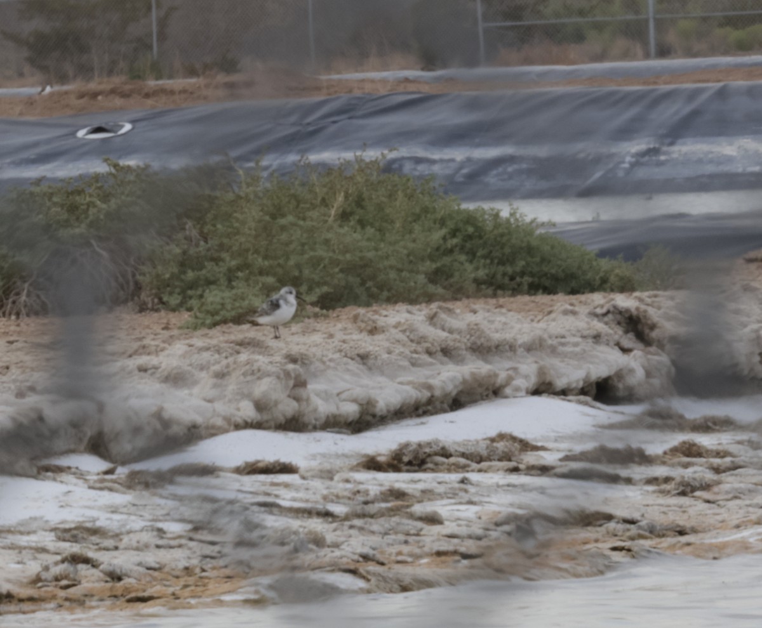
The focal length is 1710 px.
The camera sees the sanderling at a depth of 4.87 m.
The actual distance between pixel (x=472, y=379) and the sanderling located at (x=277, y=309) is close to 0.60 m.
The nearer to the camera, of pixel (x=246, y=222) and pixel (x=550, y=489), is pixel (x=550, y=489).
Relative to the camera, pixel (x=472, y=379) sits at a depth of 4.70 m.
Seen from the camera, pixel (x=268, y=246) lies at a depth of 5.64 m.
